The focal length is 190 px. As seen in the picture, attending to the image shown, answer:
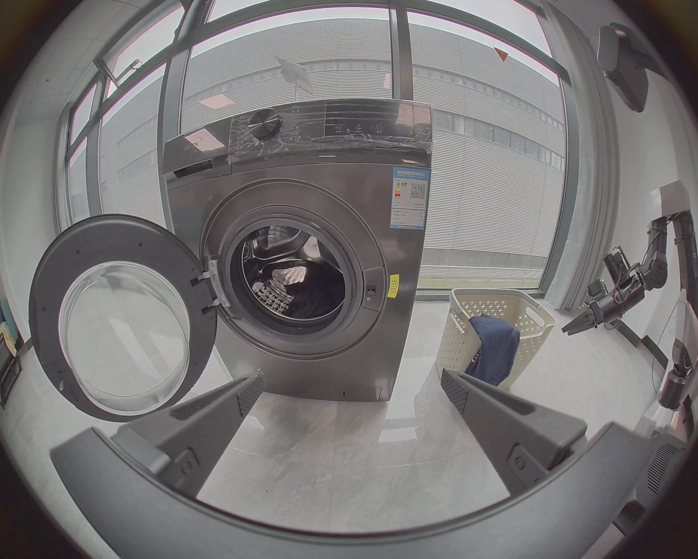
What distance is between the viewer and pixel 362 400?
1.942 ft

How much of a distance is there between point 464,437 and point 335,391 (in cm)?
46.9

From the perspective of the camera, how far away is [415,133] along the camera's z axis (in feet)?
0.845

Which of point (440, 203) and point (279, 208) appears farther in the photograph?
point (440, 203)

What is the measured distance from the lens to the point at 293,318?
0.550 metres

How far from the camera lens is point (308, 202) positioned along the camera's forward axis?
334 millimetres

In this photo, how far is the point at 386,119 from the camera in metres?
0.254

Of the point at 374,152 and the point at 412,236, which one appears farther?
the point at 412,236

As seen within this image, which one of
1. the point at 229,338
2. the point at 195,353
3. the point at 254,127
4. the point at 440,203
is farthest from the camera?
the point at 440,203

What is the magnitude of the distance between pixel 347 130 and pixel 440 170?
93.6 cm

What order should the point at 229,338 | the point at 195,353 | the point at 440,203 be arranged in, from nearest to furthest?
the point at 195,353 → the point at 229,338 → the point at 440,203

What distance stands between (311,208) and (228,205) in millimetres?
179

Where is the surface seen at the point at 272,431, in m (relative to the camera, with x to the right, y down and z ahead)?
(-0.250, 0.499, 0.488)

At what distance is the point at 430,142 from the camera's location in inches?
10.22

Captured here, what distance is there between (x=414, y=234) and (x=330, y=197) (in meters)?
0.171

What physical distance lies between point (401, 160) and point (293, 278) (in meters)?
0.522

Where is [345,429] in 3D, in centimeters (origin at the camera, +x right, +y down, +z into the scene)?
(-1.1, 49.0, 51.1)

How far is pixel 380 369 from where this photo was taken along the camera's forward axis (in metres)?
0.510

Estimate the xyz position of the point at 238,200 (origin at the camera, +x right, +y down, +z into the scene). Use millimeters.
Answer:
(-222, -159, 332)

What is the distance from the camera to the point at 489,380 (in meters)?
0.413

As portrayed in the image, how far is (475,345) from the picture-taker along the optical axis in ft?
1.521

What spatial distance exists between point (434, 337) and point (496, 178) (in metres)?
1.071
